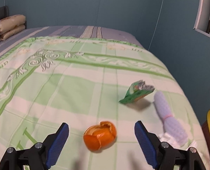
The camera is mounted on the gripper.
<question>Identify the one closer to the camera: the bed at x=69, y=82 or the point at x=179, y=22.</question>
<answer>The bed at x=69, y=82</answer>
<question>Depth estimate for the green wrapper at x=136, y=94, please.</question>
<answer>22.7 cm</answer>
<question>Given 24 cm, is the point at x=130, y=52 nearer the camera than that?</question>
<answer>No</answer>
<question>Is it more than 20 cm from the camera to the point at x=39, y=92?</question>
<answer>Yes</answer>
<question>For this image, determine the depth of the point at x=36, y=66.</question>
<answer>34.8 cm</answer>
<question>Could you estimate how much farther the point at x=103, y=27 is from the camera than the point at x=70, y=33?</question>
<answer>40.7 cm</answer>
